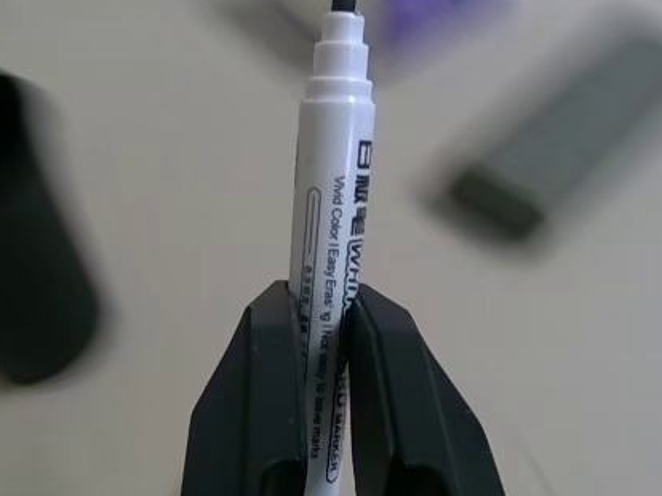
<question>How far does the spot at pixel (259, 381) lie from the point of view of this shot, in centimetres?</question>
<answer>9.3 centimetres</answer>
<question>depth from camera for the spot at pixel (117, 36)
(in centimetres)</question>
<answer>45.9 centimetres</answer>
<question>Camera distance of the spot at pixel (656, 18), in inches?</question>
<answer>16.9 inches</answer>
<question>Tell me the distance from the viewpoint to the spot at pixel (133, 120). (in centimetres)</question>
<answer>40.5 centimetres</answer>
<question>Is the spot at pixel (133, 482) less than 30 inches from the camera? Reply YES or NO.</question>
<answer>YES</answer>
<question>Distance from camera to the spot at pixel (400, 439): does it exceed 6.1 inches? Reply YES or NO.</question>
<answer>NO</answer>
